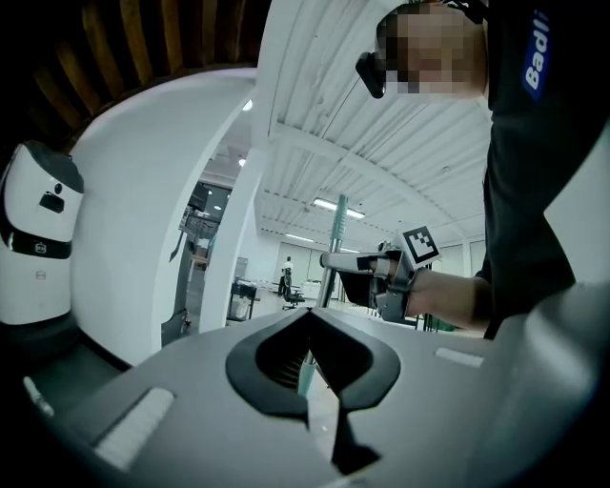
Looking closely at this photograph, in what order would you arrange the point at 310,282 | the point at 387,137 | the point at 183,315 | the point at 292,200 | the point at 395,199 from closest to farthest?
the point at 183,315 → the point at 387,137 → the point at 395,199 → the point at 292,200 → the point at 310,282

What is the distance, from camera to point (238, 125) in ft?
12.05

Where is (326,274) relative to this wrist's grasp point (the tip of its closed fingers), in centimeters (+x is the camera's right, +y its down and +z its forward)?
(2.4, 0.5, 12.5)

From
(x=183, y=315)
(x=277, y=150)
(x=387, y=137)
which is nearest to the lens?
(x=183, y=315)

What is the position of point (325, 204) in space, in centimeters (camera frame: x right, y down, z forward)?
(35.9, -67.6, 275.0)

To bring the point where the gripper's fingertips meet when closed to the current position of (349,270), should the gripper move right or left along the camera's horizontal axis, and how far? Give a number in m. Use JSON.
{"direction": "right", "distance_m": 0.057}

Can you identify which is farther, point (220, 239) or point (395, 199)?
point (395, 199)

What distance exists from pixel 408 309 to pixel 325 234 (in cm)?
503.4

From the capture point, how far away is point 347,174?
2334mm

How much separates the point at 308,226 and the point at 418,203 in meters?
3.35

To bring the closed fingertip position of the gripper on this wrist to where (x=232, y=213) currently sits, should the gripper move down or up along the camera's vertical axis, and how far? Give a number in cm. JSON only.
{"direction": "up", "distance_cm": 33.1}

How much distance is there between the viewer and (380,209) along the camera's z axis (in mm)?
3184

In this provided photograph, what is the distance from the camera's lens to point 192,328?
118.9cm

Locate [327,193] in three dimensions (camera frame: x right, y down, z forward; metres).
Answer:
(0.435, -0.988, 2.988)

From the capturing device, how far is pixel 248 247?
5.70 m

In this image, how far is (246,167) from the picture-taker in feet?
5.34

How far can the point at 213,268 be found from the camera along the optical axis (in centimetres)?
130.9

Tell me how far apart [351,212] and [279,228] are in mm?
2766

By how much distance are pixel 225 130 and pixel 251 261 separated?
5362 mm

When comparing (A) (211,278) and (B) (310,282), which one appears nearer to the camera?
(A) (211,278)

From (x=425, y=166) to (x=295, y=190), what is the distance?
8.105 ft

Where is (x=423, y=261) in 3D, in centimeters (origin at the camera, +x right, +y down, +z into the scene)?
(17.4, 3.4, 17.9)

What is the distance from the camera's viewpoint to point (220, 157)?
17.410 ft

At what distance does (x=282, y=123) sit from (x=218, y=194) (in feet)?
22.01

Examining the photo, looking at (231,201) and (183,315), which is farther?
(231,201)

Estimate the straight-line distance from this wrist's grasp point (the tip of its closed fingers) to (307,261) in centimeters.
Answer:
587.6

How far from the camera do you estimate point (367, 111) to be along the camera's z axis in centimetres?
120.7
